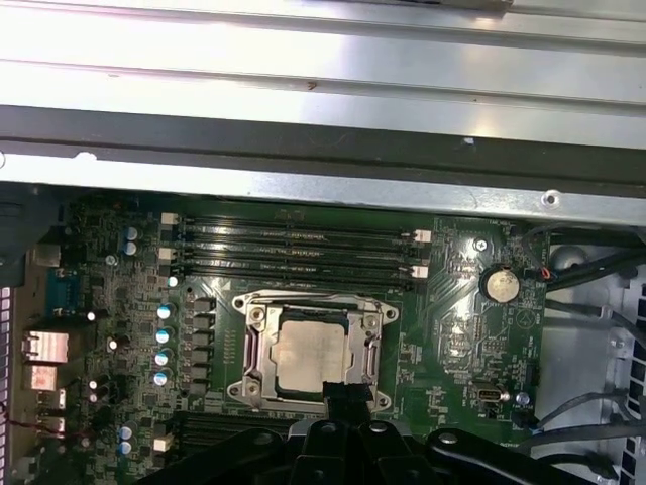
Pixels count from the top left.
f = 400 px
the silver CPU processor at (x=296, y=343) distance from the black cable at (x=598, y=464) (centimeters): 22
